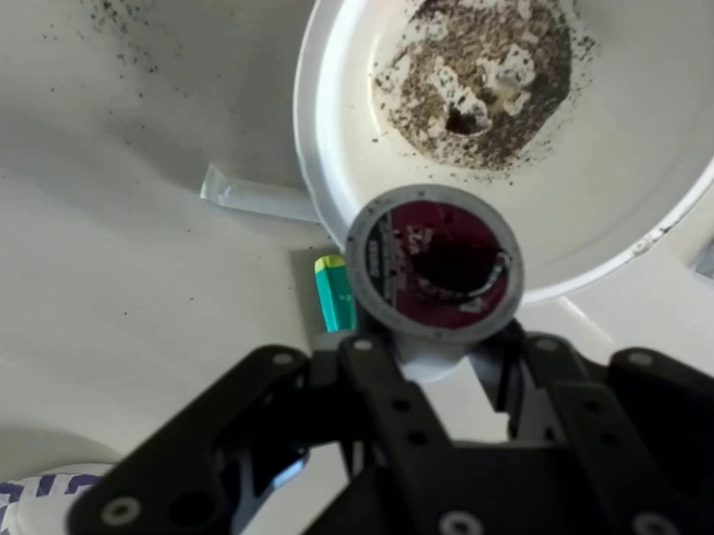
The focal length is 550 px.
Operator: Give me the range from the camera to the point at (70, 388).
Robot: 0.273 meters
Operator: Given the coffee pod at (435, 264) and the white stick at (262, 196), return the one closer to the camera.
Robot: the coffee pod
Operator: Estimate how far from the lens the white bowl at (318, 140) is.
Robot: 0.173 meters
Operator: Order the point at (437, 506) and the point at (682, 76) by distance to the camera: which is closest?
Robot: the point at (437, 506)
